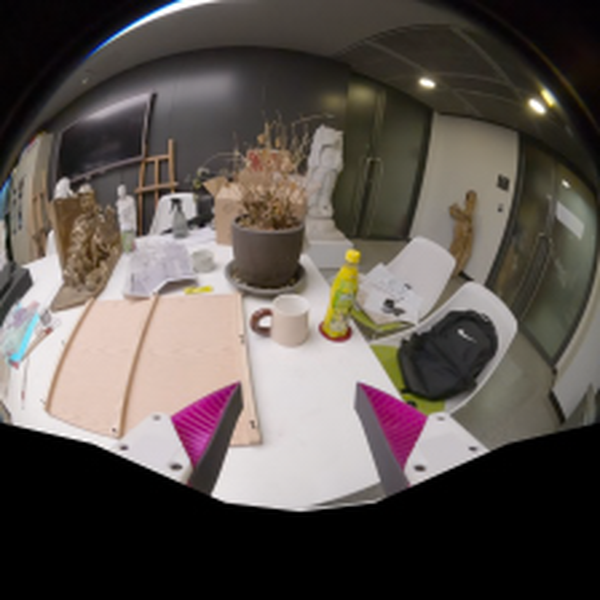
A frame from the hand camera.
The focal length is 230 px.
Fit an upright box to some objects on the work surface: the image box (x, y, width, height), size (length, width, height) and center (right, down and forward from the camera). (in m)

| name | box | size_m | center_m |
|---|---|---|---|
| white mug | [249, 295, 62, 53] | [0.132, 0.097, 0.093] | [-0.043, 0.045, 0.563] |

